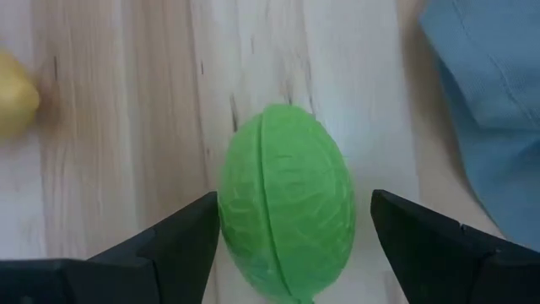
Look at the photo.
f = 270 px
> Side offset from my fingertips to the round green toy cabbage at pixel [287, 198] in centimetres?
Left by 0.5 cm
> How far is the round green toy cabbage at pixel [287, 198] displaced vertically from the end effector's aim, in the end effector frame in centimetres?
Up by 1.3 cm
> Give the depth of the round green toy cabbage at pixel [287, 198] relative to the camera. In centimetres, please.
8.5 cm
